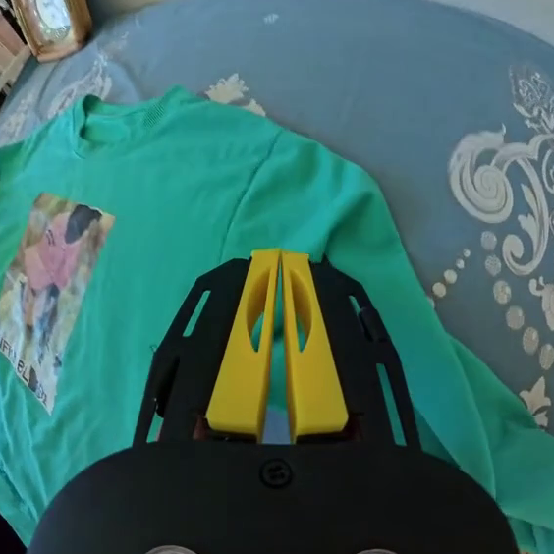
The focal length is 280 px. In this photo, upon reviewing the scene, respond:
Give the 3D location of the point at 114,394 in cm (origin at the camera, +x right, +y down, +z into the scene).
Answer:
(-17.0, 12.4, 24.5)

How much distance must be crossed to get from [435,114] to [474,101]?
2.39 inches

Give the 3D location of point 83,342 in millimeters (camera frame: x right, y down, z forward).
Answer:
(-223, 78, 269)

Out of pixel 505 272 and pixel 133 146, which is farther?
pixel 133 146

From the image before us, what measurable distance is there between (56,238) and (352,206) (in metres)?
0.395

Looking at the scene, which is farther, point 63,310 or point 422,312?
point 63,310

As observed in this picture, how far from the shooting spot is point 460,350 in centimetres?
18.3

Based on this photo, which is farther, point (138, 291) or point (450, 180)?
point (138, 291)

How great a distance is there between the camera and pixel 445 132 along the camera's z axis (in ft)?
0.734

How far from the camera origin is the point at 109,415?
24.2cm

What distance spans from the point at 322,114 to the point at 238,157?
10.3 centimetres

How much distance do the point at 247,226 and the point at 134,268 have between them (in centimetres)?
13.3

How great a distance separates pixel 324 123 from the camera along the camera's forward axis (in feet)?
0.843

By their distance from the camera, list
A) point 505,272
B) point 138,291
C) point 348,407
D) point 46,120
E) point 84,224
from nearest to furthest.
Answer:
point 348,407
point 505,272
point 138,291
point 84,224
point 46,120

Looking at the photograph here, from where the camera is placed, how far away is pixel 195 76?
0.321 m

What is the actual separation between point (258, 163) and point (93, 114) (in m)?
0.363

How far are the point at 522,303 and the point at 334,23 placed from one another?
0.418m

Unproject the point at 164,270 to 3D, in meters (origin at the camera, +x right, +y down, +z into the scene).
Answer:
(-0.112, -0.006, 0.260)

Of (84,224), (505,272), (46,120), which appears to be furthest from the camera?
(46,120)

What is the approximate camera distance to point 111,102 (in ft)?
1.197

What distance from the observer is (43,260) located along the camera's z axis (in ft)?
1.048

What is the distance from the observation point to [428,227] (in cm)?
21.4

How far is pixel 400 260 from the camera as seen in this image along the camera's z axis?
0.689 feet
